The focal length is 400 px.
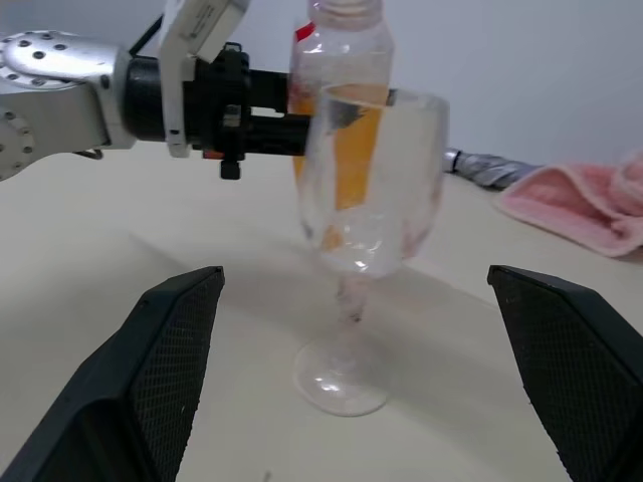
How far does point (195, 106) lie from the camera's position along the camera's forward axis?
230 millimetres

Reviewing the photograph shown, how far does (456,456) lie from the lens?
0.696ft

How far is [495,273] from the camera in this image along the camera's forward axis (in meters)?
0.102

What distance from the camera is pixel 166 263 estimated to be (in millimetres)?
352

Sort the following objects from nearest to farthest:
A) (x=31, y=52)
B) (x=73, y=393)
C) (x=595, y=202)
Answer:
(x=73, y=393) → (x=31, y=52) → (x=595, y=202)

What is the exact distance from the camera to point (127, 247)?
371mm

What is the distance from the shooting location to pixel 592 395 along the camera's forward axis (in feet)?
0.216

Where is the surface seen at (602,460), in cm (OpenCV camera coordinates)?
(4.6, 3.5, 6.4)

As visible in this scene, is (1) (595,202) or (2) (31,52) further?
(1) (595,202)

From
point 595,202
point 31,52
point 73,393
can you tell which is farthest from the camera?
point 595,202

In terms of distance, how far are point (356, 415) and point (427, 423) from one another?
0.137 ft

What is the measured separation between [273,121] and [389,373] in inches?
7.04

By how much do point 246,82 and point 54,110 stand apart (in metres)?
0.108

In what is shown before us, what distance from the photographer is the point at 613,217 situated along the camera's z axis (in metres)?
0.461

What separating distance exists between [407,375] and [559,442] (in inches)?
7.59

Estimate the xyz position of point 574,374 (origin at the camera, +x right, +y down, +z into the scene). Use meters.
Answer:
(0.046, 0.024, 0.070)

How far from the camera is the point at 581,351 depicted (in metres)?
0.069

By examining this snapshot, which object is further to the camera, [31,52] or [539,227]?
[539,227]

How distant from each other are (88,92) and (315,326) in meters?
0.210

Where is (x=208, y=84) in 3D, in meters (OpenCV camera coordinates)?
(-0.063, -0.090, 0.224)

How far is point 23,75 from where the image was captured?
0.215 m

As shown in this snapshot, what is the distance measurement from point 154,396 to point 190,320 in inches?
0.73
